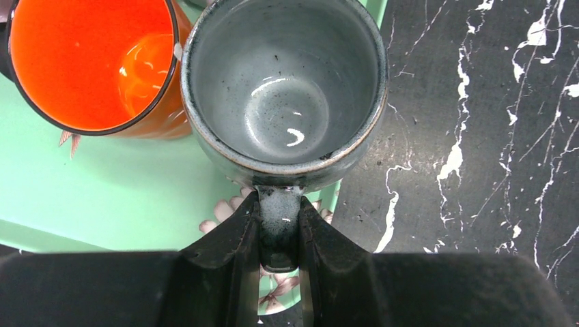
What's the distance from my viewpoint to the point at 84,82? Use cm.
It's about 17.8 centimetres away.
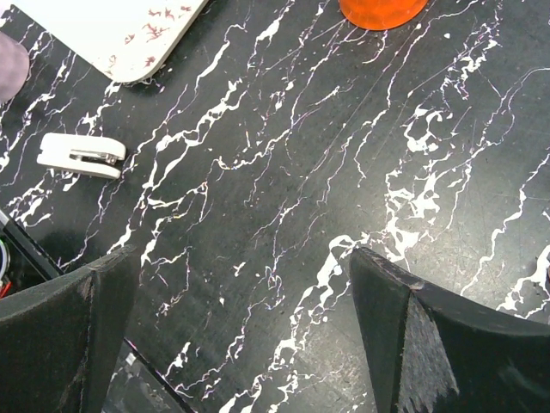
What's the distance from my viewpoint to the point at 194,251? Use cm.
It's about 36.8 centimetres away.
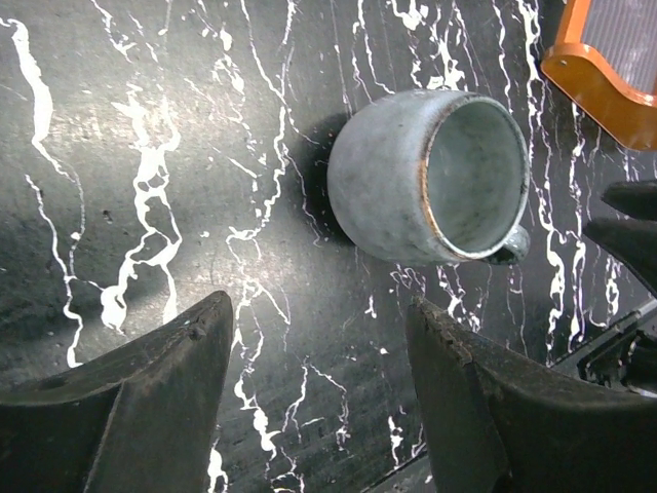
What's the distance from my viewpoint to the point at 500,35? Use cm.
It's about 34.3 centimetres away.
